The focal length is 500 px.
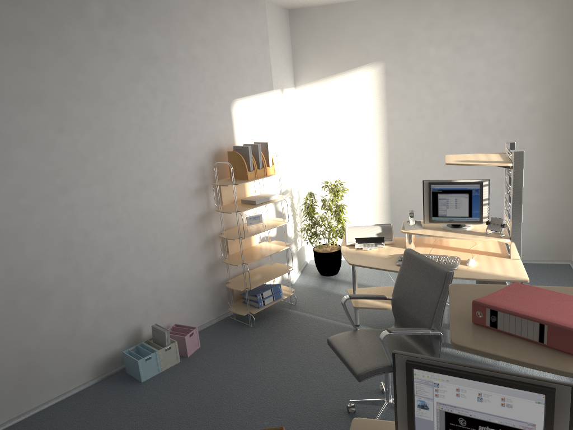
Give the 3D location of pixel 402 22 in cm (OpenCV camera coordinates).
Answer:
(124, -206, 531)

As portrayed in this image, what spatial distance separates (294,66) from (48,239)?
3.40 m

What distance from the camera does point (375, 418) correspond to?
329cm

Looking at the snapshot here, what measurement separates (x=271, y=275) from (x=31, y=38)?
2836 mm

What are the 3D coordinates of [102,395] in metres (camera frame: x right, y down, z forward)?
(-1.42, 1.39, 3.83)

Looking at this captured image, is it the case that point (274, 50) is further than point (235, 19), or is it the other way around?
point (274, 50)

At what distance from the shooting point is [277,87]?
5.22 metres

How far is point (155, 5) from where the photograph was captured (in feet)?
13.3

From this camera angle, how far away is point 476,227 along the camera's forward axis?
4.15 m

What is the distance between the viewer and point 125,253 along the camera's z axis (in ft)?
13.5

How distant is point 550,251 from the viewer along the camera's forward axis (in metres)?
5.51

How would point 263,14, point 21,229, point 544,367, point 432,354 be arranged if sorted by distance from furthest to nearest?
point 263,14, point 21,229, point 432,354, point 544,367

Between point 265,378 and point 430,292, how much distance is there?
5.12 ft

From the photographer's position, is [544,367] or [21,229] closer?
[544,367]

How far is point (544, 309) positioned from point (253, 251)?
12.1 feet

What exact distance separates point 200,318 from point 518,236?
289 cm

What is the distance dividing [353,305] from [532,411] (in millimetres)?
2892

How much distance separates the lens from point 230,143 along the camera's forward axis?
477 cm

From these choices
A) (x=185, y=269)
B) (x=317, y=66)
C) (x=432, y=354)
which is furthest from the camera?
(x=317, y=66)

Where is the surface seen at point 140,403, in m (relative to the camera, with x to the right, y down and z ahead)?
(-1.09, 1.40, 3.69)

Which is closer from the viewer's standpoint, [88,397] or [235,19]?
[88,397]

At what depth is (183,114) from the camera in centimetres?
436

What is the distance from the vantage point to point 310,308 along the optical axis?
16.3 feet
